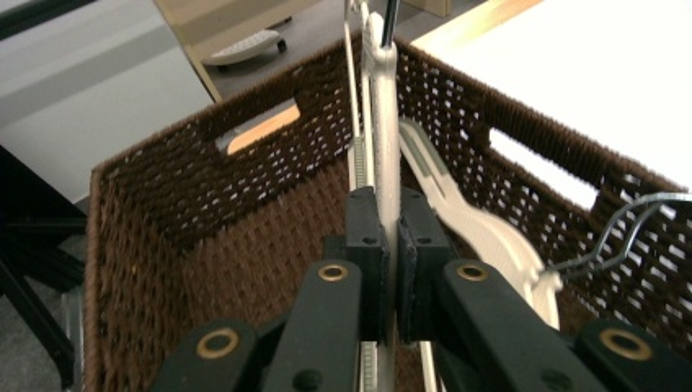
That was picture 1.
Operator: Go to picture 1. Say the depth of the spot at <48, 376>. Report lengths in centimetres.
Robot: 97.8
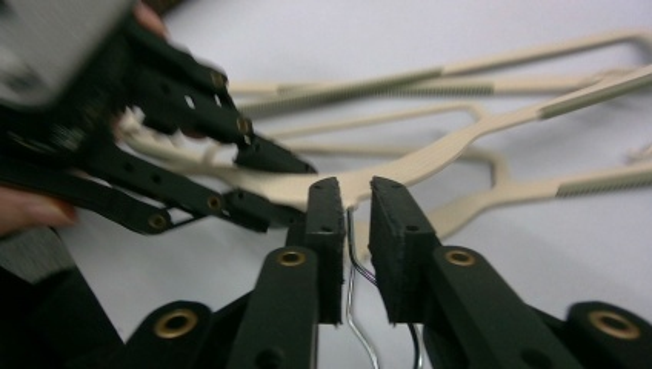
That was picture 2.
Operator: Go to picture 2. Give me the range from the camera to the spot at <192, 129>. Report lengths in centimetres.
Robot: 14.8
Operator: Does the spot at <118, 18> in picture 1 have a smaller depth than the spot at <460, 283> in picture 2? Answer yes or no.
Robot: no
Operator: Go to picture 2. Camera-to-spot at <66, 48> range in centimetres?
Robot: 10.3
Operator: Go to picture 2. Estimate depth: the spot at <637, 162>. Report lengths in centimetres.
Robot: 17.1
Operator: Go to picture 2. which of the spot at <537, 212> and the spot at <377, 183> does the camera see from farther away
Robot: spot at <537, 212>
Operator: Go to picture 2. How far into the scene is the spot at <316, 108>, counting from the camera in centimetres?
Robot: 23.9
